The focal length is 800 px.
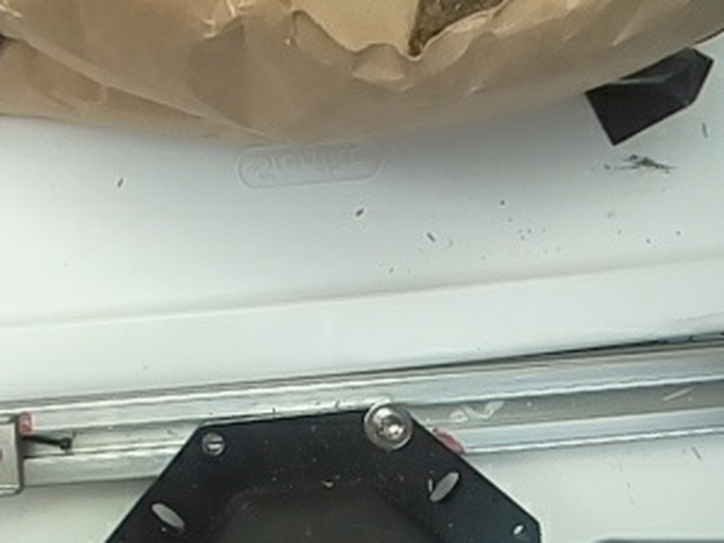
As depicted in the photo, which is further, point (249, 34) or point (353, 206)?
point (353, 206)

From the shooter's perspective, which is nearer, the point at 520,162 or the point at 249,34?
the point at 249,34

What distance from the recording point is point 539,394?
30.7cm

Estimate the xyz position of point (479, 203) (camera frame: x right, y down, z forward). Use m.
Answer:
(0.043, -0.025, 0.308)

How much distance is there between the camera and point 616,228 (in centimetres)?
31.5

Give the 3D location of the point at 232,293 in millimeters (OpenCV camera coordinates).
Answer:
(-47, 8, 292)

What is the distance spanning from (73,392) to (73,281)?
1.62 inches

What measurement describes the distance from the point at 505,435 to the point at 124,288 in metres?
0.15

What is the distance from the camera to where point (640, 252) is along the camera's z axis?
1.037 feet

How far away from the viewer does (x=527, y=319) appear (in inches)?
11.99

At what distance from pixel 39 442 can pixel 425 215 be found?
16.7cm

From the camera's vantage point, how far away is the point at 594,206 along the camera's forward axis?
31.5cm

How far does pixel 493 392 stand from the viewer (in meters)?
0.30

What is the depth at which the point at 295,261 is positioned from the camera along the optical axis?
0.30 m

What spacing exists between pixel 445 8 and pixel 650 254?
0.12m

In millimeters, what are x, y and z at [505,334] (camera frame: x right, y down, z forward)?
(53, 23, 303)

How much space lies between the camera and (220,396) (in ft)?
0.95

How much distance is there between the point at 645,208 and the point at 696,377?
0.217 feet

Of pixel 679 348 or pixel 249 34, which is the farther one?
pixel 679 348

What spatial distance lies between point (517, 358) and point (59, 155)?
0.612 feet

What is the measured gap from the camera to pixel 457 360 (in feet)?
0.99
